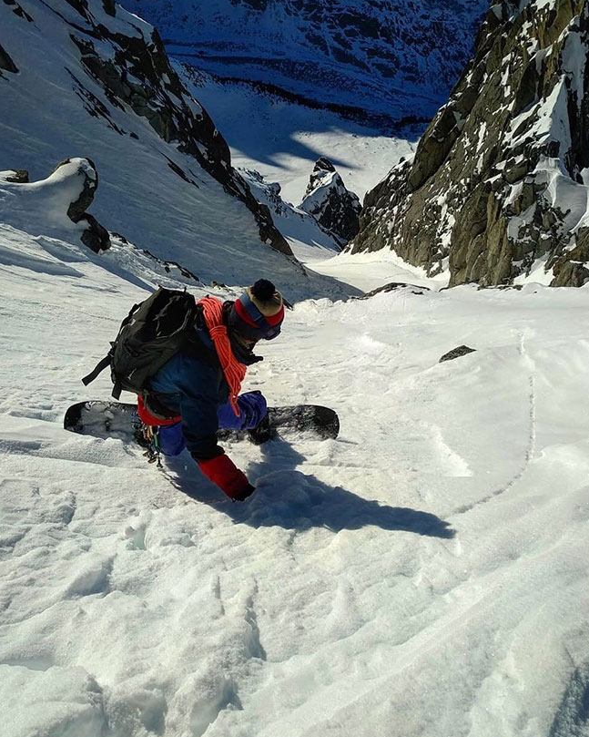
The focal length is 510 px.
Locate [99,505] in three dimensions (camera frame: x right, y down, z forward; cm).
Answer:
(-107, 75, 281)

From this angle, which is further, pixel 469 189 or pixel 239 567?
pixel 469 189

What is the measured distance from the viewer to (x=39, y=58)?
64.4 ft

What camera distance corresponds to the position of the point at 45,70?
767 inches

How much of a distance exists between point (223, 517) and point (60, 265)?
28.1ft

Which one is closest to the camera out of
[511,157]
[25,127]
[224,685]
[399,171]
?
[224,685]

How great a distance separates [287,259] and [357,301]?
9985 millimetres

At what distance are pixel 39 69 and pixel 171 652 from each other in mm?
23447

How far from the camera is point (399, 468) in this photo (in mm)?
3634

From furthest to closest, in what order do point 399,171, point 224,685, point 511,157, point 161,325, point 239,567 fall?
point 399,171, point 511,157, point 161,325, point 239,567, point 224,685

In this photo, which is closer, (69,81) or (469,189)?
(69,81)

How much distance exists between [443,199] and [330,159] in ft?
153

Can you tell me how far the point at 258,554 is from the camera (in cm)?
257

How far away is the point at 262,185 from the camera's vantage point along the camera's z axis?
163ft

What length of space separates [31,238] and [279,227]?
3532 centimetres

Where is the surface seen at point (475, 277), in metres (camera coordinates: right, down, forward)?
(7.83, -3.95, 22.39)

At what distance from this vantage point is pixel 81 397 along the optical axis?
4.55 metres

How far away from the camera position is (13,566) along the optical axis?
2166mm

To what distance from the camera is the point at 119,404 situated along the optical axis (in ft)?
13.2

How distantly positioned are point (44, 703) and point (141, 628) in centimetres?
47

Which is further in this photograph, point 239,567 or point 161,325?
point 161,325

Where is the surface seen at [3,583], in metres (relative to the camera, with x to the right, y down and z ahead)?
(-1.16, 0.86, 2.05)

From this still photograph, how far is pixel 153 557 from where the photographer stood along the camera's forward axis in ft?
8.10
